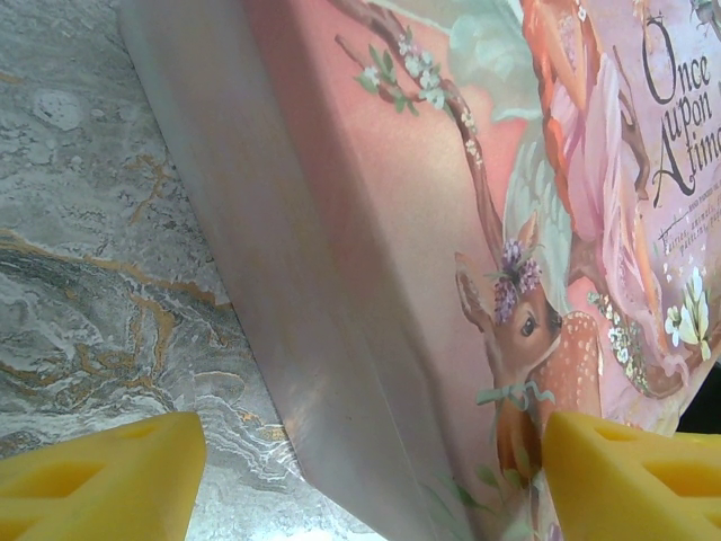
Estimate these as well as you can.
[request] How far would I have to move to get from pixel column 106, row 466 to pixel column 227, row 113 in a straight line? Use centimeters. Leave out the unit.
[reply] 6.9
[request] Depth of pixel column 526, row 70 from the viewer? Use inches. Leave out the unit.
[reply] 3.7
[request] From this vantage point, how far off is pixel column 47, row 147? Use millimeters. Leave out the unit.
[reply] 113
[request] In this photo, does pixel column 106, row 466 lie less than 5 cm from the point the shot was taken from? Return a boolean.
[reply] False
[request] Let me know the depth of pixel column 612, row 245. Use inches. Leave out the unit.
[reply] 4.6
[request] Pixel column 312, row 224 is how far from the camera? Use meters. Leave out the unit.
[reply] 0.082
